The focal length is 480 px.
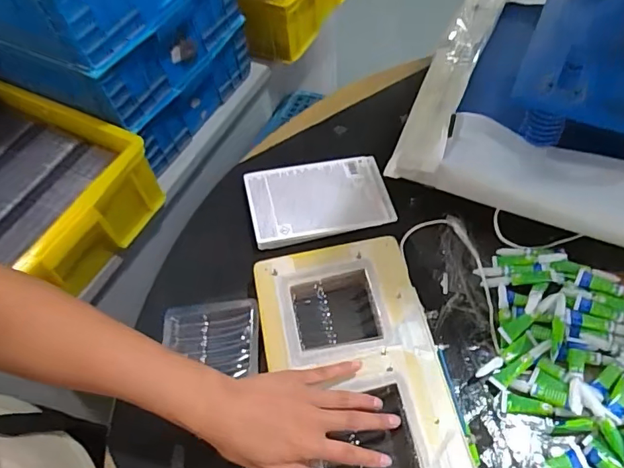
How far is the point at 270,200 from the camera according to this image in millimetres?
634

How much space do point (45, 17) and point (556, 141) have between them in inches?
26.53

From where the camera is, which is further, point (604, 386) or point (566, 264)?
point (566, 264)

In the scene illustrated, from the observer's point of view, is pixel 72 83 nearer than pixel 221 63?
Yes

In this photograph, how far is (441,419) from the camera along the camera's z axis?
0.44 meters

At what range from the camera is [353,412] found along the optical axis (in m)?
0.43

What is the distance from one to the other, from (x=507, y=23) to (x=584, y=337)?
0.46 metres

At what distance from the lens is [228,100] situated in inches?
41.72

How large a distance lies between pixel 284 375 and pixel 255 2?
2.726ft

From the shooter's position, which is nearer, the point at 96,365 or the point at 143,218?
the point at 96,365

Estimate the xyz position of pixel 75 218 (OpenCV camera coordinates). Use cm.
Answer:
(-34.6, -2.1, 74.6)

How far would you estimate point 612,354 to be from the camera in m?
0.47

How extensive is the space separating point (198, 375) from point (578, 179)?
45.0 cm

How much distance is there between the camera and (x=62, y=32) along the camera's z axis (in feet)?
2.32

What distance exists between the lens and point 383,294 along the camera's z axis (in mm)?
515

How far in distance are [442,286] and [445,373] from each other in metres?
0.12

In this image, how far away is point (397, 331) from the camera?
0.49 meters

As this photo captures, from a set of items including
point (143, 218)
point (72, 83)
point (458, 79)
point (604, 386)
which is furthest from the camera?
point (143, 218)

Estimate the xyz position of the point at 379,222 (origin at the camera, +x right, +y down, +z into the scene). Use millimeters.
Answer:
(87, -14, 613)

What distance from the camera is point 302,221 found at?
2.008 feet

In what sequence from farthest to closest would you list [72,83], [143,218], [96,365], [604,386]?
[143,218] → [72,83] → [604,386] → [96,365]

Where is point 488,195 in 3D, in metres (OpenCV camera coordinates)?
(0.212, -0.045, 0.568)

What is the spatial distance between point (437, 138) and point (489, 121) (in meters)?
0.06
